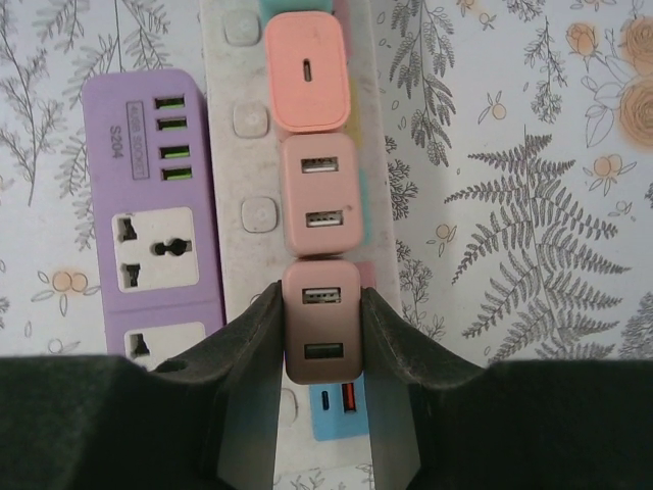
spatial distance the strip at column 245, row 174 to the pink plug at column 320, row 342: 9 centimeters
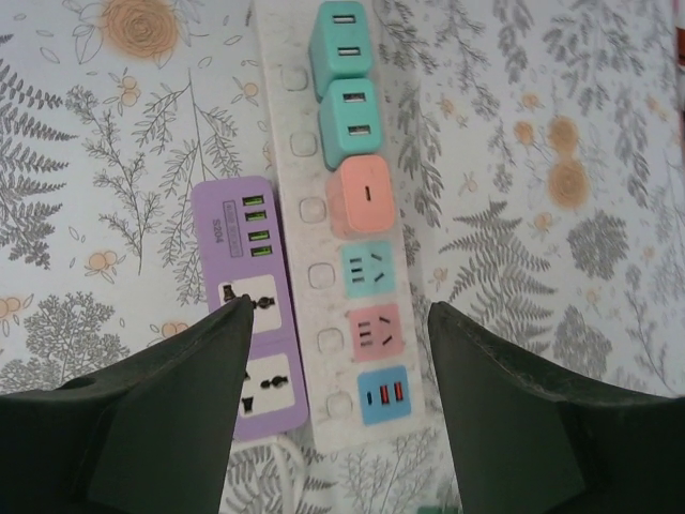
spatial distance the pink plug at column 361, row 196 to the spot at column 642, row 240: 29 centimeters
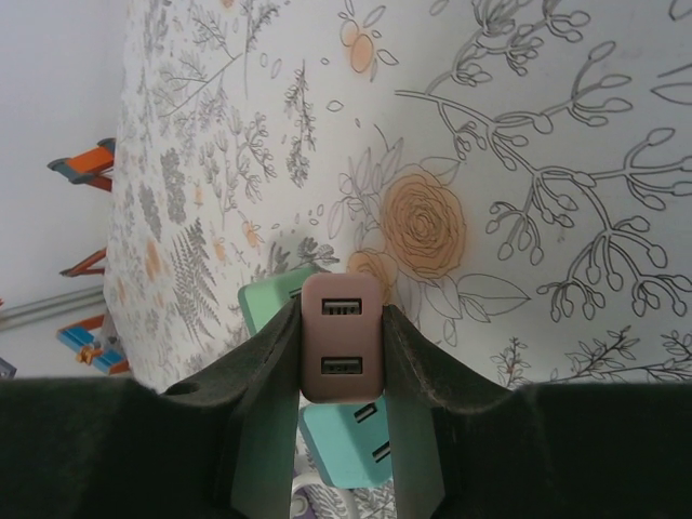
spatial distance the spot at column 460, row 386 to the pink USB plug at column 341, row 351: 6 centimeters
